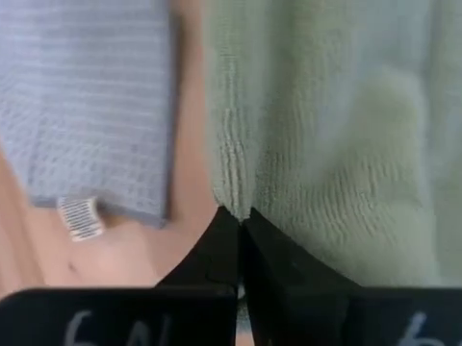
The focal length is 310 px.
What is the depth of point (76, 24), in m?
0.166
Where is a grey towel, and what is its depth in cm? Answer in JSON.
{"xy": [70, 61], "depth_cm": 17.5}
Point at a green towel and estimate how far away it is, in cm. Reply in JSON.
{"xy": [363, 87], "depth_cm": 11.5}
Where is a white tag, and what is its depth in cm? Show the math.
Position in the image: (81, 219)
Edges: (75, 199), (87, 238)
Size in pixels = √((87 - 75)² + (238 - 199)²) = 41 px
Physical size ≈ 2.4 cm
Distance from the camera = focal length · physical size / size in pixels = 310 · 2.4 / 41 = 18.1 cm
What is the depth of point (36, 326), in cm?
3.5
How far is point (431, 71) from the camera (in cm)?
11.2
